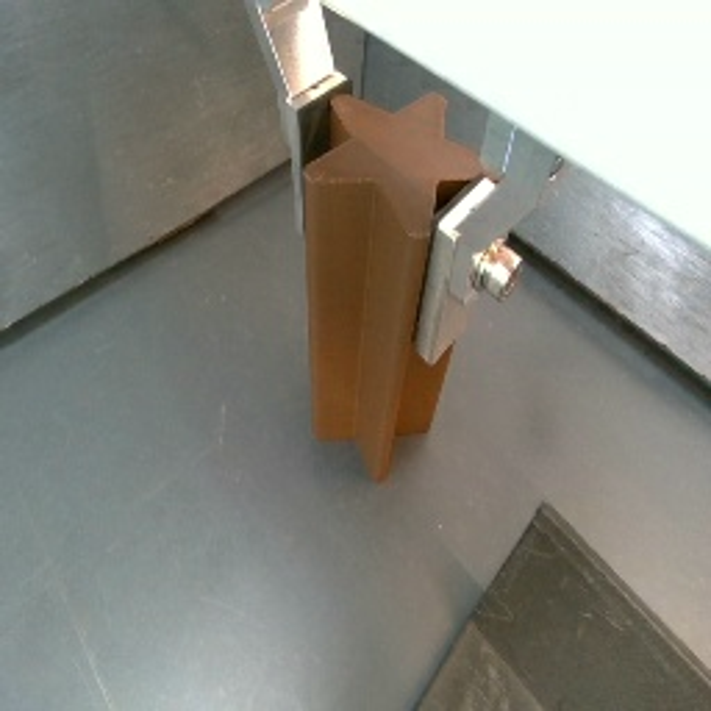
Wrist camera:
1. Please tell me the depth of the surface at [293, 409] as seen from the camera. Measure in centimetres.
19.8 centimetres
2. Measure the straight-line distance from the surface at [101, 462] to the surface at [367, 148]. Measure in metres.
0.144 metres
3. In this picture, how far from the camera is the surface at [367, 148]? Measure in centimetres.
13.1 centimetres
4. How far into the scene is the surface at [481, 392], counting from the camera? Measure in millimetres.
209 millimetres
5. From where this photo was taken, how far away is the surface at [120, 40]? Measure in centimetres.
22.1 centimetres
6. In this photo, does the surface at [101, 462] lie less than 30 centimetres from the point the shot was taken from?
yes
